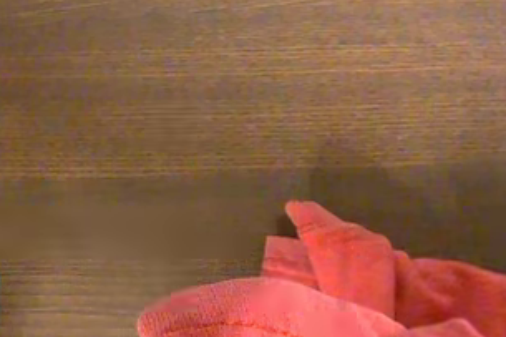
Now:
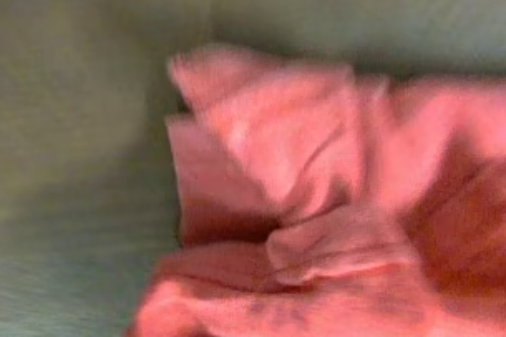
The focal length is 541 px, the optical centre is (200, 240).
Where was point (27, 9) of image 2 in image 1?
[240, 192]
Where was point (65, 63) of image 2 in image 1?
[258, 227]
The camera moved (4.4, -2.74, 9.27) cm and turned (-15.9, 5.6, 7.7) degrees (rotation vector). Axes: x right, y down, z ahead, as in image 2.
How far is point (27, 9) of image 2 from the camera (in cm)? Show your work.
In image 1: (240, 192)
Lens distortion: small
Corrected for the turn = (240, 192) rotated by (15.9, -5.6, -7.7) degrees = (170, 32)
Parallax in x = 170 - 27 = 143 px
Pixels from centre = 170 - 200 = -30 px
Depth = (focal length · move right - pixels from centre · move ahead) / parallax = (541 · 4.4 - (-30) · 9.27) / 143 = (2380.4 - (-278.1)) / 143 = 2658.5 / 143 = 18.6 cm
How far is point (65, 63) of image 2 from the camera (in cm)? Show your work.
In image 1: (258, 227)
Lens distortion: small
Corrected for the turn = (258, 227) rotated by (15.9, -5.6, -7.7) degrees = (193, 68)
Parallax in x = 193 - 65 = 128 px
Pixels from centre = 193 - 200 = -7 px
Depth = (focal length · move right - pixels from centre · move ahead) / parallax = (541 · 4.4 - (-7) · 9.27) / 128 = (2380.4 - (-64.89)) / 128 = 2445.29 / 128 = 19.1 cm
